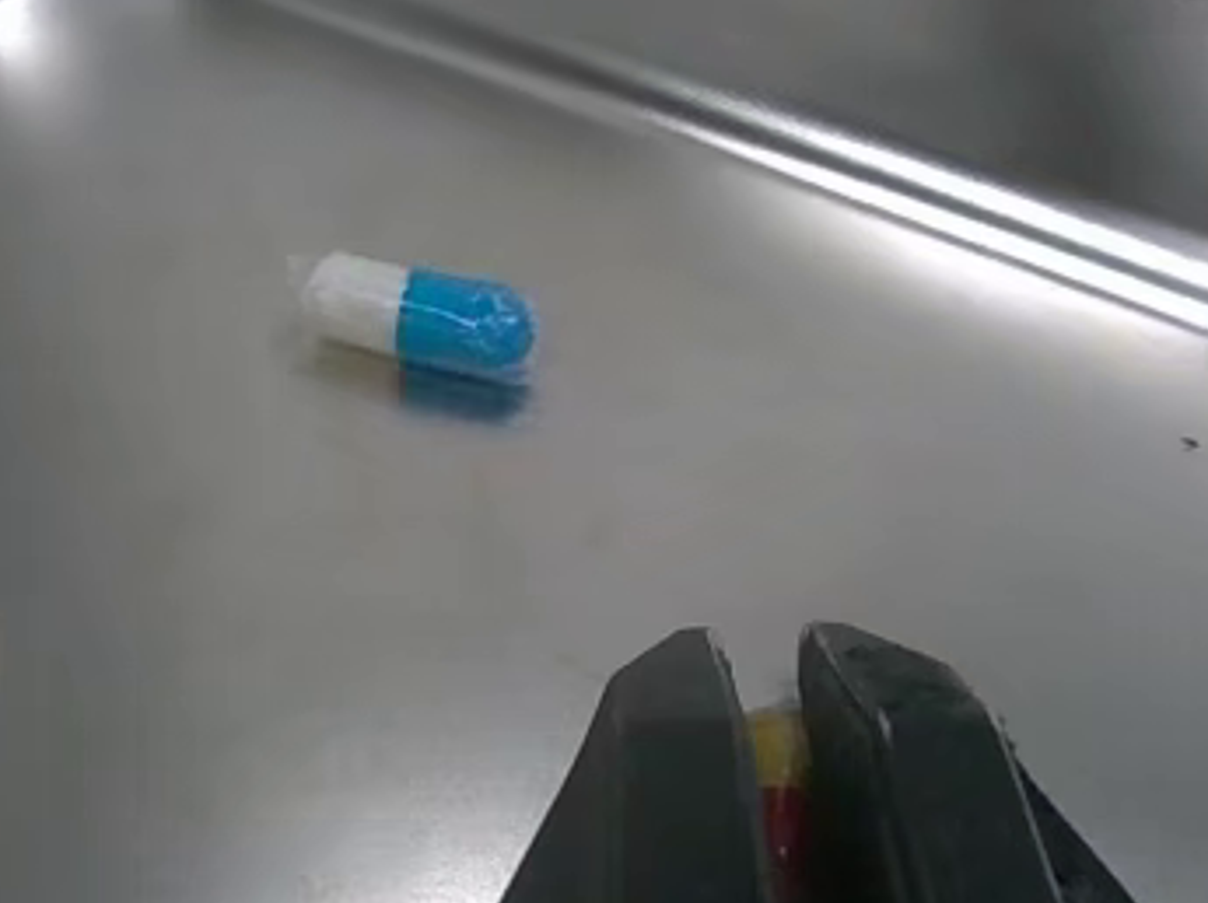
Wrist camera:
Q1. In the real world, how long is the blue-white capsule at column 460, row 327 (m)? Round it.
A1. At its longest, the blue-white capsule at column 460, row 327 measures roughly 0.02 m.

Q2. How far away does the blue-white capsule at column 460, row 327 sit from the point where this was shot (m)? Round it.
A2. The distance from the camera to the blue-white capsule at column 460, row 327 is 0.11 m.

